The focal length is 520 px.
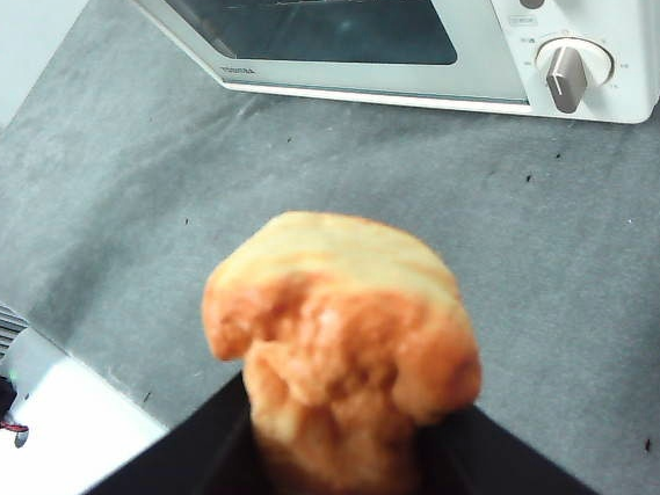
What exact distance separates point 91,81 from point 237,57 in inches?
14.10

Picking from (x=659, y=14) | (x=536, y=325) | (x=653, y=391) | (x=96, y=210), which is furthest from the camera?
(x=96, y=210)

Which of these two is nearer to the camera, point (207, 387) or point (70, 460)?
point (207, 387)

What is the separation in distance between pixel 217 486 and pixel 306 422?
15 mm

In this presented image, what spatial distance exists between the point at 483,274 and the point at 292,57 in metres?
0.229

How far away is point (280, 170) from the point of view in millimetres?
453

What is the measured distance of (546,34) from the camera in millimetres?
247

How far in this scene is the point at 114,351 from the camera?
47.0cm

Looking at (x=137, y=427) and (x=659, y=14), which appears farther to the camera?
(x=137, y=427)

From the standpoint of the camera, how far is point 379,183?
0.392 m

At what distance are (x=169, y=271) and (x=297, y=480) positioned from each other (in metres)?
0.417

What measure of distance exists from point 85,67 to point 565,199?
0.678 m

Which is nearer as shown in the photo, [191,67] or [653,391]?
[653,391]

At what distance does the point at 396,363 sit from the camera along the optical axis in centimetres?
8.0

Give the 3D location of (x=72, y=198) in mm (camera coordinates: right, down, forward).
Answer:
(-298, -57, 609)

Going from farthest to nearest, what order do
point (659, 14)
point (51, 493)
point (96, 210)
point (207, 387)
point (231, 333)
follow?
point (96, 210)
point (51, 493)
point (207, 387)
point (659, 14)
point (231, 333)

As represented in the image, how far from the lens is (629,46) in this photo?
23.4 centimetres

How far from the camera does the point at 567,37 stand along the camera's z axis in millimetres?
242

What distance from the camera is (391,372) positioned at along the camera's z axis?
3.15 inches

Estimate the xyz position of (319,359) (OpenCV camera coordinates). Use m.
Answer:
(-0.002, 0.017, 0.079)

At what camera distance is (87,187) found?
60.3 centimetres

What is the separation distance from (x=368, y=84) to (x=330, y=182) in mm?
82

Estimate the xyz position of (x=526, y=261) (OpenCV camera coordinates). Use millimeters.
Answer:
(117, 8, 313)
